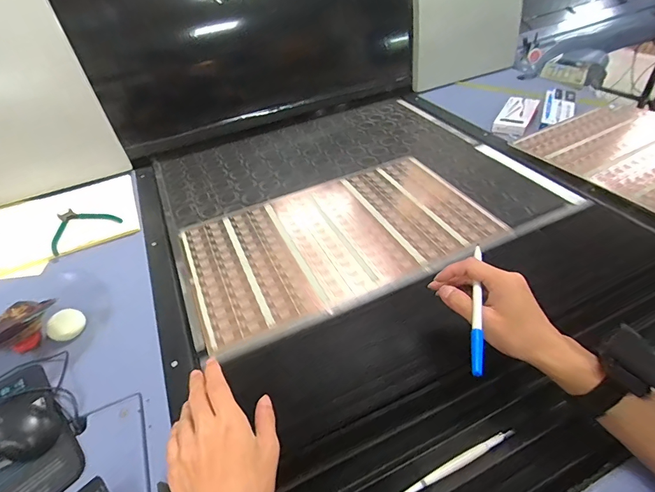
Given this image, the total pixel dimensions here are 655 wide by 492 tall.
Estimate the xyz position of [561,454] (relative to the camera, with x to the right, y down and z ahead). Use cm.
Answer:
(24.7, 21.9, 40.5)

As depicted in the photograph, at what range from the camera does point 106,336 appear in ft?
1.824

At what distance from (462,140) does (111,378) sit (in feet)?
2.696

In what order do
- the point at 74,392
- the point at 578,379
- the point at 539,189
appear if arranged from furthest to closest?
the point at 539,189
the point at 74,392
the point at 578,379

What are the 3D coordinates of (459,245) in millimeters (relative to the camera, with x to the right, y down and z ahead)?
(215, -2, 628)

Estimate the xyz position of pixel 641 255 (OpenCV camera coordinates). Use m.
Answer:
(0.485, 0.015, 0.592)

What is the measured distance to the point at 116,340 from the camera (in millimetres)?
545

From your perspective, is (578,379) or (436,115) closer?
(578,379)

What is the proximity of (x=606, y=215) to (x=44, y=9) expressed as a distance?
1.071m

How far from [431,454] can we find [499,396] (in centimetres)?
9.9

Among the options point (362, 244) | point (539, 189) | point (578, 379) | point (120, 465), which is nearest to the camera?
point (578, 379)

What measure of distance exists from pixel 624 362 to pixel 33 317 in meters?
0.696

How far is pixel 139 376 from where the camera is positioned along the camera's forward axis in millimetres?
493

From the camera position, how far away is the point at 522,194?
71.4 cm

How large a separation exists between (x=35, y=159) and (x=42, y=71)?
17.5cm

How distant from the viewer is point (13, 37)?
2.307 feet

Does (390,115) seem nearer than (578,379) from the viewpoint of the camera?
No

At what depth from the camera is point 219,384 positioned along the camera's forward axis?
38.2 cm

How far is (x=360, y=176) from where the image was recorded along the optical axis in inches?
31.72

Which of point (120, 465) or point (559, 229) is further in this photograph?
point (559, 229)

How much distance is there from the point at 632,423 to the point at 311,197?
0.571m

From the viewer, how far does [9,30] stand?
2.288 ft

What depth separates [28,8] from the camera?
2.286 feet
